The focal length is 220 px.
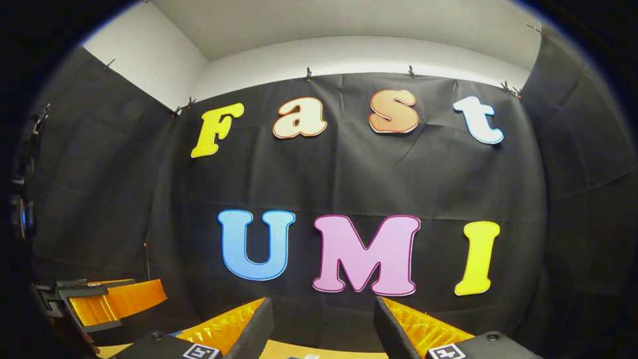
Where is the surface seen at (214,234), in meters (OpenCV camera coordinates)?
(-0.447, 0.250, 0.790)

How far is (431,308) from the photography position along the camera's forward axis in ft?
1.694

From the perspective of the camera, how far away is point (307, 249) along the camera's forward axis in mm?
694

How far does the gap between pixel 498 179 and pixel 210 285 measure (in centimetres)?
129.2

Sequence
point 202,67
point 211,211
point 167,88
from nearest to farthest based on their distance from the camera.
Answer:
1. point 211,211
2. point 167,88
3. point 202,67

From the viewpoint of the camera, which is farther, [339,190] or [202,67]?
[202,67]

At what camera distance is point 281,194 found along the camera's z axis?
2.567ft

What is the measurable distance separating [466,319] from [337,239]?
62.5 centimetres

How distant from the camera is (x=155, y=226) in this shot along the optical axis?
0.872m

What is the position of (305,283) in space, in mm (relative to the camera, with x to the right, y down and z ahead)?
(-51, 409, 657)

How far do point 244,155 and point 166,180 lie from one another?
541mm

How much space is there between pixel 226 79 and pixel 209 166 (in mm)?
851

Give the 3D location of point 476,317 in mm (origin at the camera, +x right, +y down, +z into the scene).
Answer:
(597, 548, 448)

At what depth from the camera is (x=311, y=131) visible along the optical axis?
847 mm

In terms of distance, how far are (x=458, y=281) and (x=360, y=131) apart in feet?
2.362

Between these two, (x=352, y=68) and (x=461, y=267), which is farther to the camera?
(x=352, y=68)

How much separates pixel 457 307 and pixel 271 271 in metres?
0.712

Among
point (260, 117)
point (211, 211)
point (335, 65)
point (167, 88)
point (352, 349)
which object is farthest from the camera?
point (167, 88)

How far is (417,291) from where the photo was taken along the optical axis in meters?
0.552

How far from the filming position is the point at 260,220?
767 mm

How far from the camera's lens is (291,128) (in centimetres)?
87.6

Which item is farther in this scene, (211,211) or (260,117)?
(260,117)

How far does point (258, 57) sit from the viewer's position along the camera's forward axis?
4.157ft
